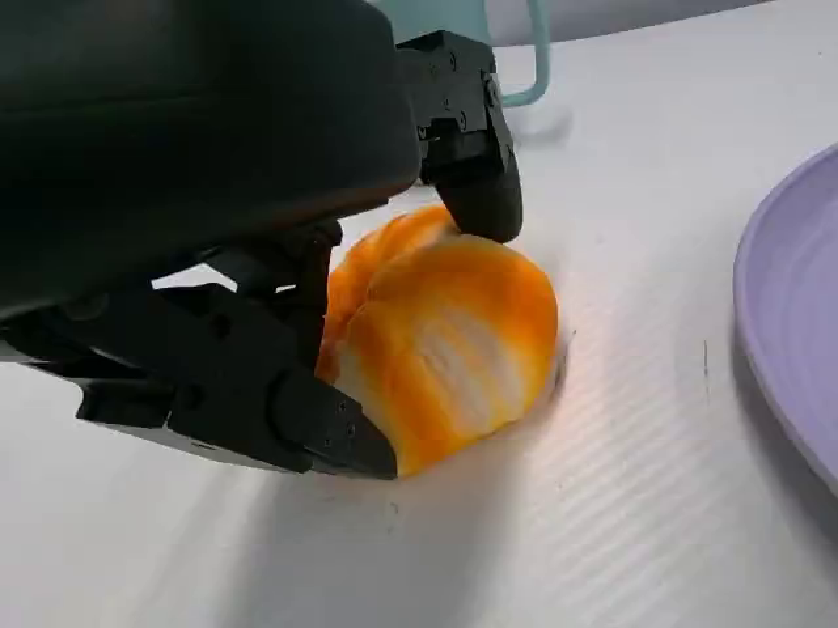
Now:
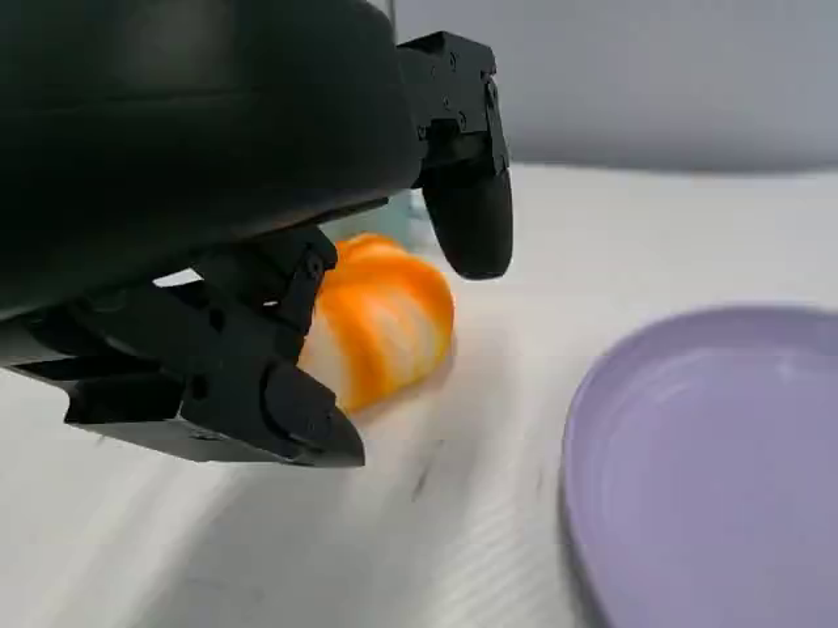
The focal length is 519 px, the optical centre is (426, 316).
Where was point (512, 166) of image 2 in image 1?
[607, 38]
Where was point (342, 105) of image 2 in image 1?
on the gripper
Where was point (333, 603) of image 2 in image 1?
[478, 512]
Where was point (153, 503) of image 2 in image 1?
hidden
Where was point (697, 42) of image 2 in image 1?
out of view
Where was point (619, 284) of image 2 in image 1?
[769, 128]
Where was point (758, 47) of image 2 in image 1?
out of view
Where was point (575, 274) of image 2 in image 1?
[707, 130]
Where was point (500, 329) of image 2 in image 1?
[624, 204]
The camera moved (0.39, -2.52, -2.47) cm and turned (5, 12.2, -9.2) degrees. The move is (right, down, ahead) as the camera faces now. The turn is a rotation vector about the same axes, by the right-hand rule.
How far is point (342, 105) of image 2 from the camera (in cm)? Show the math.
Same point in image 1: it moves with the camera, so can't triangulate
Estimated depth ~ 7.5 cm
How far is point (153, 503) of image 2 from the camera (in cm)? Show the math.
Same point in image 1: hidden, so can't triangulate
Estimated depth ~ 19.5 cm
